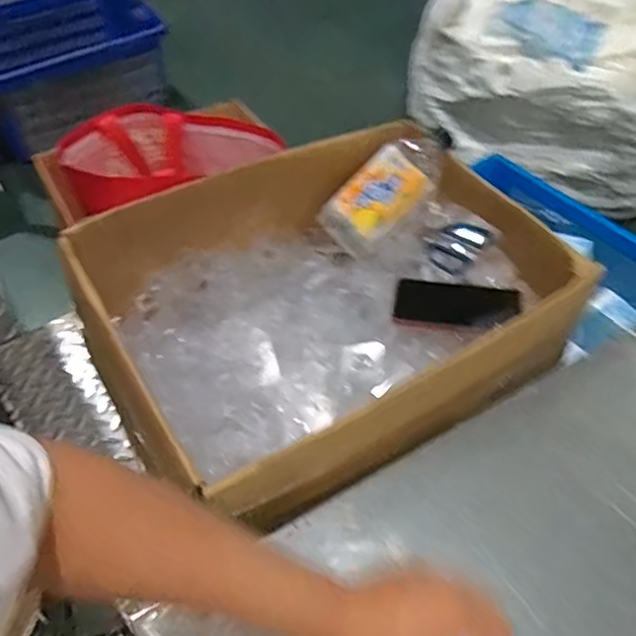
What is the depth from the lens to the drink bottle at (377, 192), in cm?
84.9
